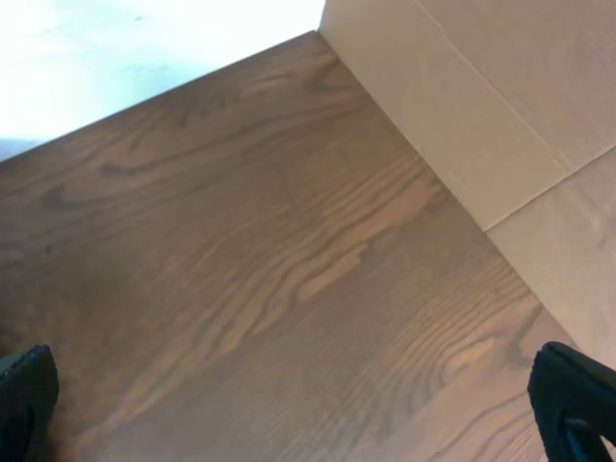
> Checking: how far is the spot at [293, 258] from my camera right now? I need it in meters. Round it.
~0.53 meters
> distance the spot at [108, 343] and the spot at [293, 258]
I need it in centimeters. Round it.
~23 centimeters
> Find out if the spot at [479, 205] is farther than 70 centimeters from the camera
No
